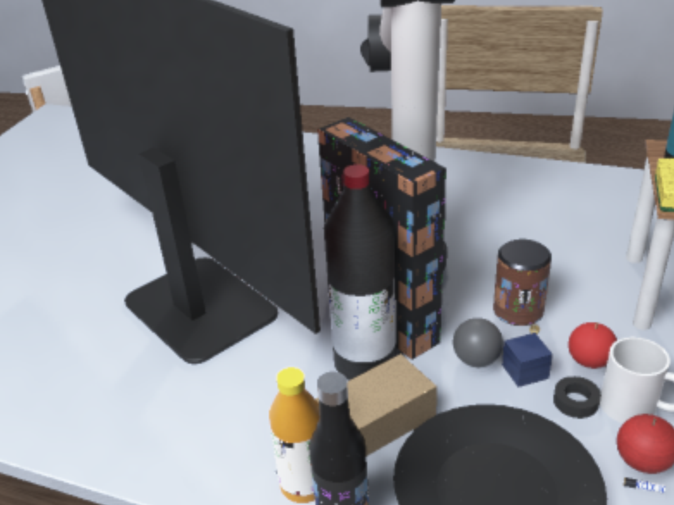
Tell me how far it is between the monitor seen at column 195, row 142 and the can seen at column 521, row 281. Use mm. Digits only. -> 488
Please tell me the depth of the cube seen at column 526, row 359 as seen from the camera. Use mm. Digits only. -> 1033
distance from camera to the can seen at column 521, row 281? Use mm. Digits only. -> 1102
Please tell me the depth of pixel column 459, row 450 as seen from the camera. Use mm. Digits only. -> 968
For this image, determine the depth of the monitor seen at column 195, row 142. Use mm. Digits only. -> 973
How far away does pixel column 31, row 443 sit from the point where this was shot? Use mm. Digits only. -> 1015
